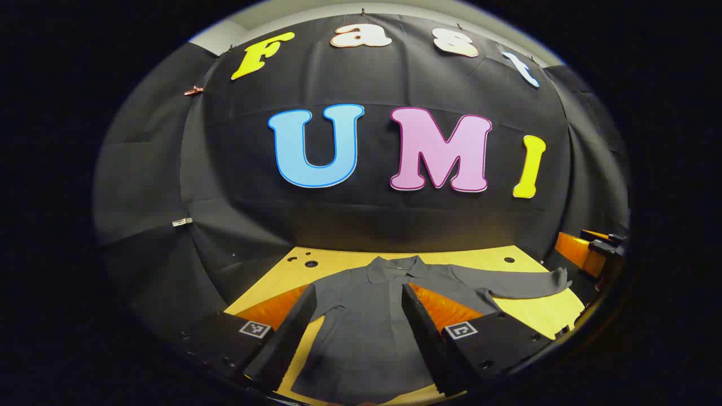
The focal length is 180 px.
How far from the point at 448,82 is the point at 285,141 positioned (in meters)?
0.606

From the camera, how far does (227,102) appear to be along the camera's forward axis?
1.576 feet

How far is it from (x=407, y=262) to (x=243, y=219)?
73.1 cm

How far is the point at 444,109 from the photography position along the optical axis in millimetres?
448

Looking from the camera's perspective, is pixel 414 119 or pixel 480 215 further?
pixel 480 215

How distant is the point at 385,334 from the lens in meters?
0.297

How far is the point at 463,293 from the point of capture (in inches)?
15.73

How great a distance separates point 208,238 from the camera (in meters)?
0.578

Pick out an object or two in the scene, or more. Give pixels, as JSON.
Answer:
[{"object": "yellow tabletop", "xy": [541, 312]}]

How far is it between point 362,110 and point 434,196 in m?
0.393

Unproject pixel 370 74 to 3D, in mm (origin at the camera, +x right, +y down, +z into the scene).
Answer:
(33, -478, 425)

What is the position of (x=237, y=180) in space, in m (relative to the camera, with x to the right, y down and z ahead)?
(-0.519, -0.128, 0.630)

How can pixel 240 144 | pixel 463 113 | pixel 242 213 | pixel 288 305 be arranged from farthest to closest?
pixel 242 213, pixel 240 144, pixel 463 113, pixel 288 305

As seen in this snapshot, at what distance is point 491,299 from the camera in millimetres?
322

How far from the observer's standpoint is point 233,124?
52.5 cm

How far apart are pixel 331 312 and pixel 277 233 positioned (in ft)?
1.626

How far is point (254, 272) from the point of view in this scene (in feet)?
2.373
